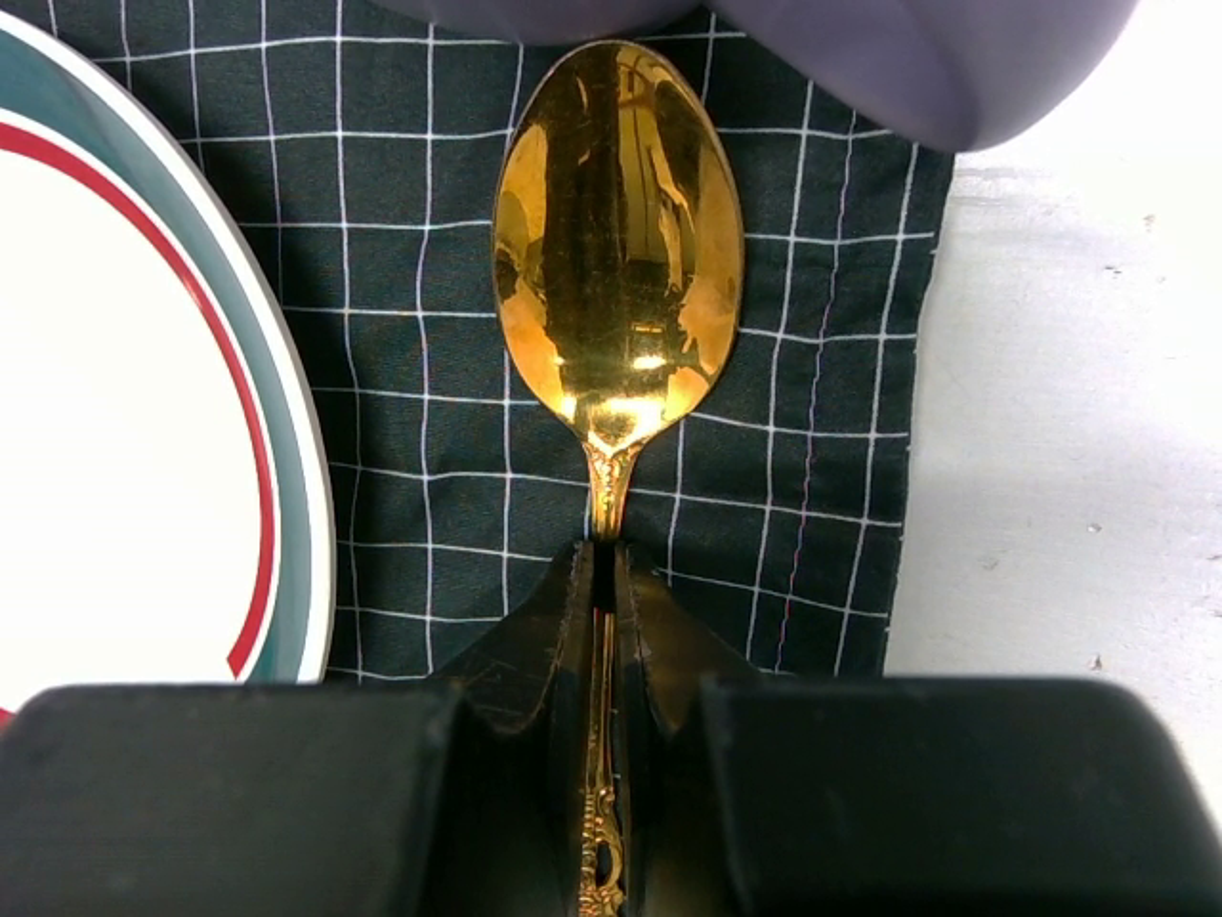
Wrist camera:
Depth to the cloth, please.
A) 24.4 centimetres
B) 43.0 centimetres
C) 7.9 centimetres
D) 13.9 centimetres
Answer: D
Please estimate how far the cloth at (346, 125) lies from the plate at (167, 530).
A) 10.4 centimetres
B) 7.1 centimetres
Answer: A
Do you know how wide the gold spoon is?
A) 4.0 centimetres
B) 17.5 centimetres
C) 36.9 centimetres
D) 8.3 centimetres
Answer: A
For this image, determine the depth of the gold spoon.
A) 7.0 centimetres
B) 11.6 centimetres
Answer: B
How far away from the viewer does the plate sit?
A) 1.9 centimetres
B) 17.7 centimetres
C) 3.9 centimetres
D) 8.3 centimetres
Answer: B
